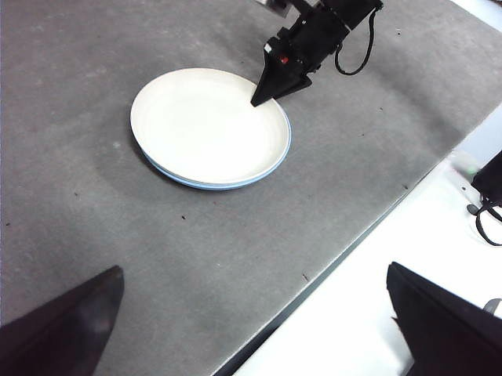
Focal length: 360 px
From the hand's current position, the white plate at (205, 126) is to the left.
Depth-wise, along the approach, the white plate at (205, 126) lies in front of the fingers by 0.375 meters.
